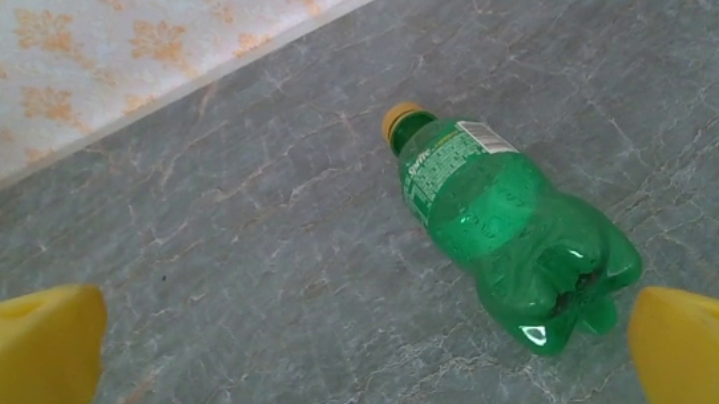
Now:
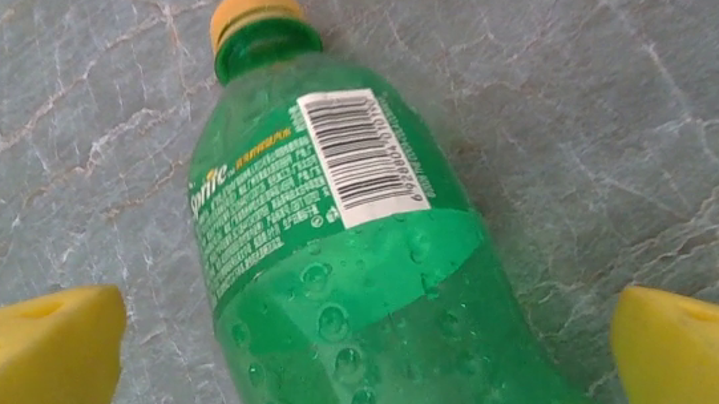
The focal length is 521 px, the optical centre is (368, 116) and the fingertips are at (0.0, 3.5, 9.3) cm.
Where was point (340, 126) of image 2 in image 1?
[476, 129]
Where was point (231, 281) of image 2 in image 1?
[444, 181]
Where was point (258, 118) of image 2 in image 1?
[440, 131]
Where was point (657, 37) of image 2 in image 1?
[615, 116]
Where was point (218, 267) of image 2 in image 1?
[434, 181]
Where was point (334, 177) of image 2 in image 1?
[481, 141]
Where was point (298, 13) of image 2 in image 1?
[430, 112]
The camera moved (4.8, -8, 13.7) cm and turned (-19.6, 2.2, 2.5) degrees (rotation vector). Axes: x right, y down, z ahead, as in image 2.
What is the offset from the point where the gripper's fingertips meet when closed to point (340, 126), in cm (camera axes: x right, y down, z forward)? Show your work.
In image 1: (476, 129)
Lens distortion: small
Corrected for the turn = (476, 129) rotated by (19.6, -2.2, -2.5) degrees = (457, -59)
Shift in y = -59 - 126 = -185 px
Pixels from centre = -59 - 116 = -175 px
Depth = (focal length * move down - pixels from centre * move ahead) / shift = (521 * (-8) - (-175) * 13.7) / (-185) = (-4168 - (-2397.5)) / (-185) = -1770.5 / (-185) = 9.6 cm
Right of the camera = (x - centre x) * depth / focal length = (340 - 368) * 9.6 / 521 = -0.5 cm
Down from the camera = (y - centre y) * depth / focal length = (126 - 116) * 9.6 / 521 = 0.2 cm
From the fingertips = (right, down, depth) - fingertips = (-0.5, 0.2, 9.6) - (0.0, 3.5, 9.3) = (-0.5, -3.3, 0.3) cm
Between the fingers? no
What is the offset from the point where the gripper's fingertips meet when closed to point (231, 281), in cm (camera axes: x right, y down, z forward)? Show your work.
In image 1: (444, 181)
Lens distortion: small
Corrected for the turn = (444, 181) rotated by (19.6, -2.2, -2.5) degrees = (423, -2)
Shift in y = -2 - 281 = -283 px
Pixels from centre = -2 - 116 = -118 px
Depth = (focal length * move down - pixels from centre * move ahead) / shift = (521 * (-8) - (-118) * 13.7) / (-283) = (-4168 - (-1616.6)) / (-283) = -2551.4 / (-283) = 9.0 cm
Right of the camera = (x - centre x) * depth / focal length = (231 - 368) * 9.0 / 521 = -2.4 cm
Down from the camera = (y - centre y) * depth / focal length = (281 - 116) * 9.0 / 521 = 2.9 cm
From the fingertips = (right, down, depth) - fingertips = (-2.4, 2.9, 9.0) - (0.0, 3.5, 9.3) = (-2.4, -0.6, -0.3) cm
Between the fingers? maybe
